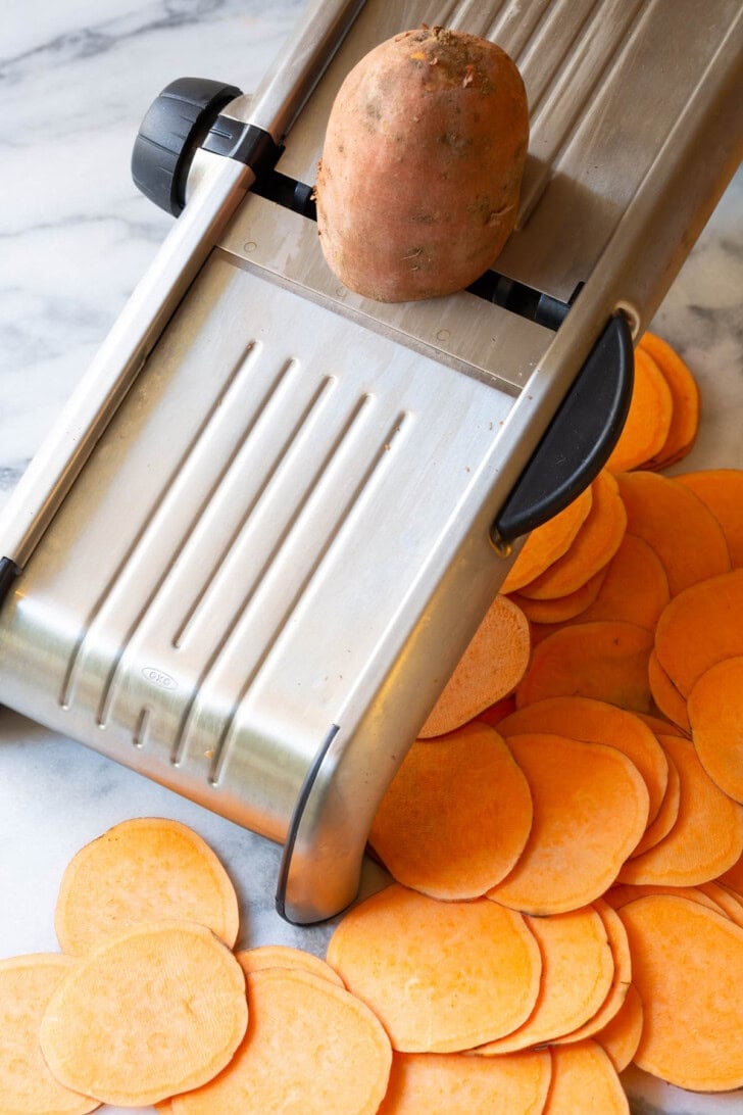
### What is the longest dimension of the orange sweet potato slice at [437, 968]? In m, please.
It measures roughly 0.067 m.

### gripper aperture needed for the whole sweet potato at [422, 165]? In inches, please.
I'd put it at 2.2 in.

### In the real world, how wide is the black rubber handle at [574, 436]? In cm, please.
My estimate is 1.9 cm.

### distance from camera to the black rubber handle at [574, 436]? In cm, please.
59.3 cm from the camera.

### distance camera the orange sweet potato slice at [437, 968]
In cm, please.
It's about 63.0 cm away.

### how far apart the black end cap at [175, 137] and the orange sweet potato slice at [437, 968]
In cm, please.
They're about 27.5 cm apart.

